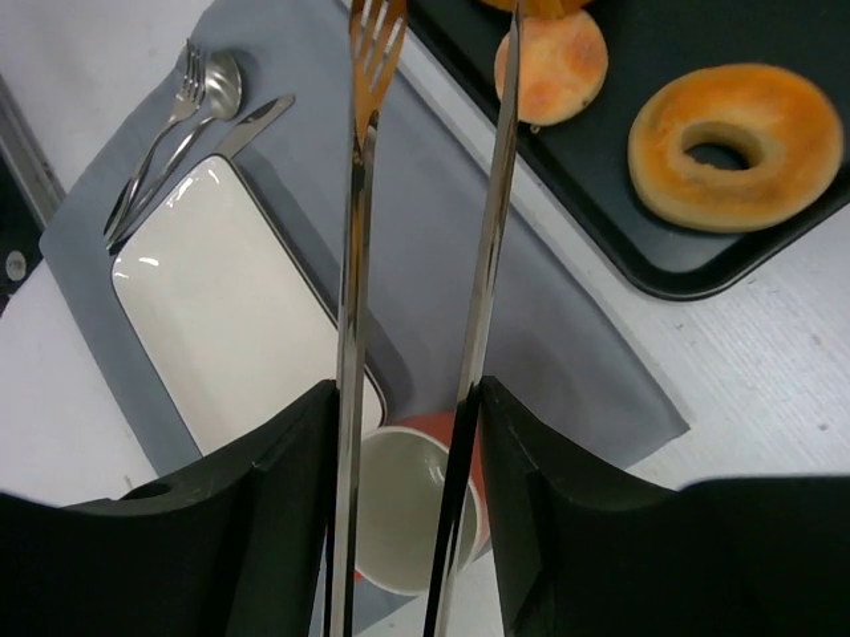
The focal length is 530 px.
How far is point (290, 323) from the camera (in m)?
0.38
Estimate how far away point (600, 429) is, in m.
0.31
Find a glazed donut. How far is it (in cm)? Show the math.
Pixel: (763, 112)
Edge pixels: (735, 64), (735, 231)
Span in pixels = 231 − 64 = 167 px
True span ≈ 8.2 cm
Distance = focal length × true span ÷ span in pixels = 530 × 8.2 ÷ 167 = 26.0 cm
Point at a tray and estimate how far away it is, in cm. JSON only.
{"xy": [659, 40], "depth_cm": 30.2}
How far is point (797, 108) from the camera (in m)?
0.24
